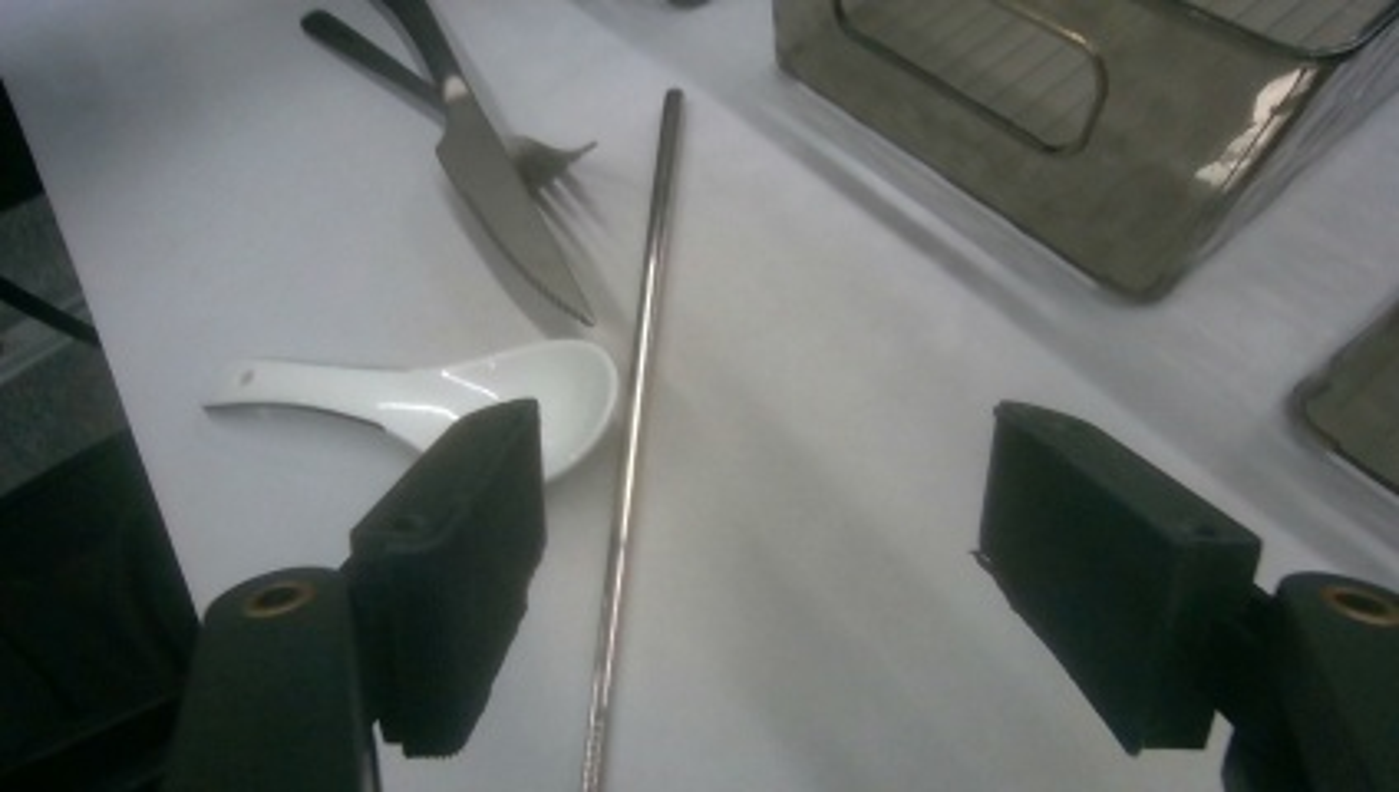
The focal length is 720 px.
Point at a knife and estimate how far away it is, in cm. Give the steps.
Pixel: (473, 156)
Edge pixels: (454, 180), (506, 152)
Size in pixels = sqrt((506 - 454)**2 + (180 - 152)**2) = 59 px
Actual size ~ 1.9 cm
Distance from the camera = focal length * actual size / size in pixels = 720 * 1.9 / 59 = 23.2 cm
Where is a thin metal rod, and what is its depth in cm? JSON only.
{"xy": [658, 229], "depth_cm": 22.3}
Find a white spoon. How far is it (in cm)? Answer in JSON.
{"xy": [562, 371], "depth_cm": 18.5}
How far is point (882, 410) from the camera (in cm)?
18.6
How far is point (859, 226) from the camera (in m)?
0.215
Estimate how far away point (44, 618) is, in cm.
25.7
